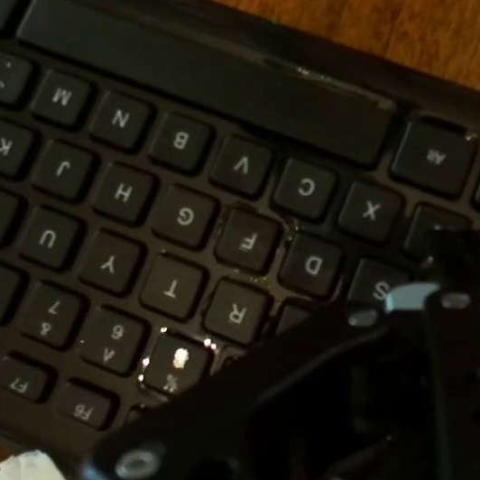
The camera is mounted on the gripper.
What is the maximum extent of the long space bar at column 272, row 100?
roughly 0.111 meters
How far away does the long space bar at column 272, row 100 sit from the point where this was shot?
roughly 0.186 meters
Set the gripper width for the long space bar at column 272, row 100: how wide is it?
roughly 0.017 meters
Using depth, how far is the long space bar at column 272, row 100 from the black keyboard at column 87, row 172?
roughly 0.055 meters
